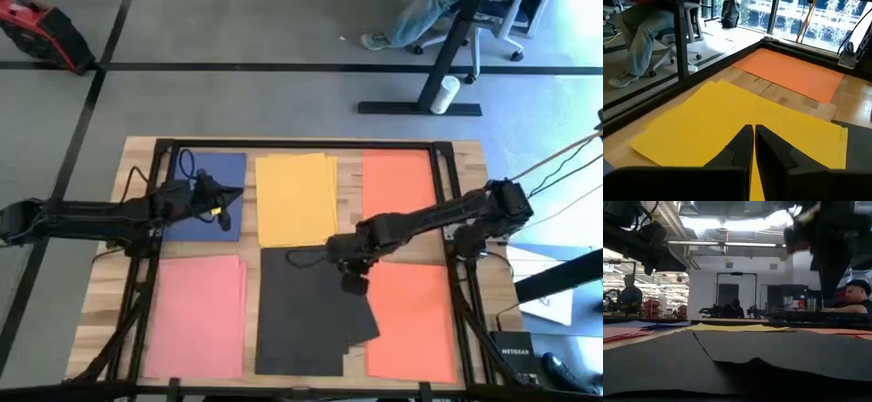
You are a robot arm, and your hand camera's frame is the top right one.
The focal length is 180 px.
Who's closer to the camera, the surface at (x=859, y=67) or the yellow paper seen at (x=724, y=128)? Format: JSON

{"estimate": "yellow paper seen at (x=724, y=128)"}

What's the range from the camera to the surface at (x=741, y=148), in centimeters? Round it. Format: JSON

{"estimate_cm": 7}

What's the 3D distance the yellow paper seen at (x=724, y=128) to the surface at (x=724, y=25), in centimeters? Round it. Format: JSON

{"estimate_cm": 362}

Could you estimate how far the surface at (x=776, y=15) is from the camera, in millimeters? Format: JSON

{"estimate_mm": 3328}

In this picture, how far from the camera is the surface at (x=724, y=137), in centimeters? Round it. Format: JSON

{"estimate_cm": 31}

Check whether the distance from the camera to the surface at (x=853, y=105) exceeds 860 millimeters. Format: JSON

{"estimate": false}

